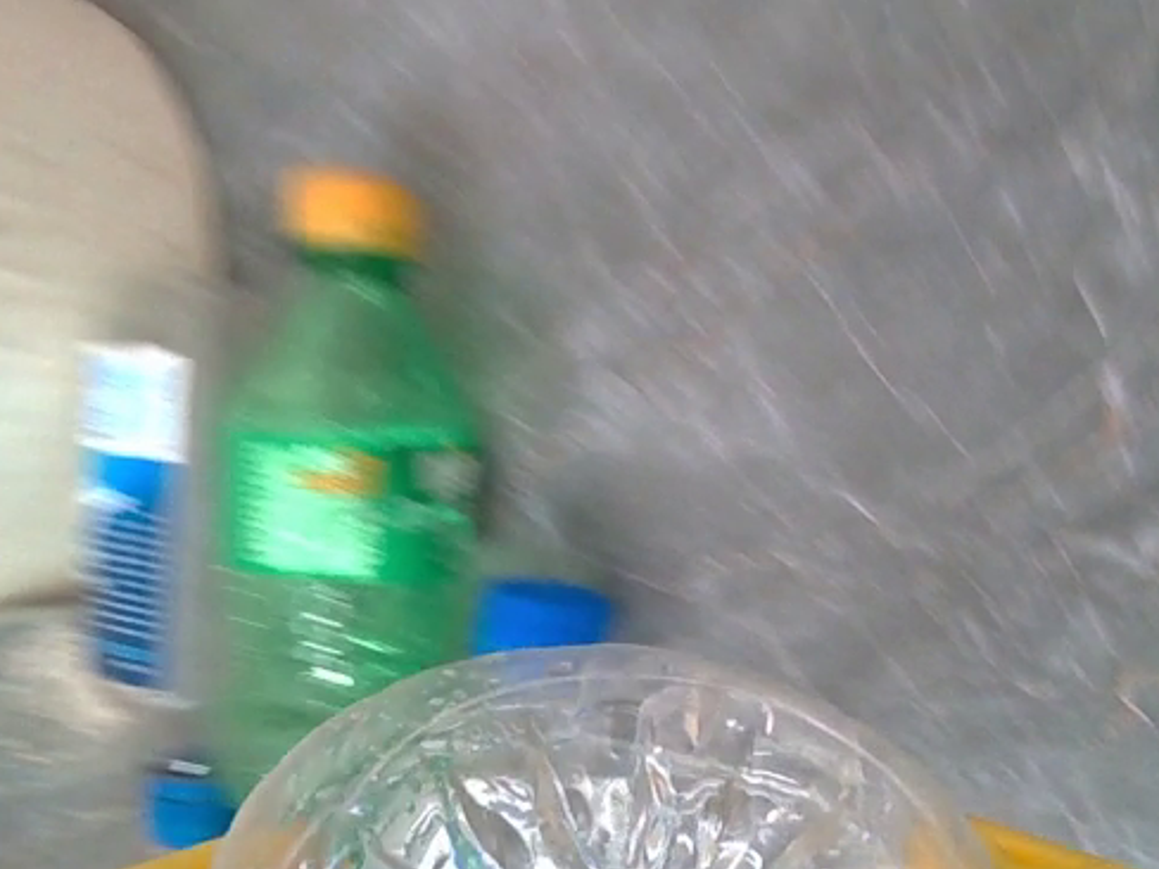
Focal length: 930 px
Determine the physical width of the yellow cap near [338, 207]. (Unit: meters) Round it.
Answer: 0.02
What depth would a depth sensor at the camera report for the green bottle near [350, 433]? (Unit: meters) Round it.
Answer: 0.21
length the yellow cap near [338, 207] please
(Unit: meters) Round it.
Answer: 0.03
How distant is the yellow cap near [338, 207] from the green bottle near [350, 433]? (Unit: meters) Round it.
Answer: 0.05
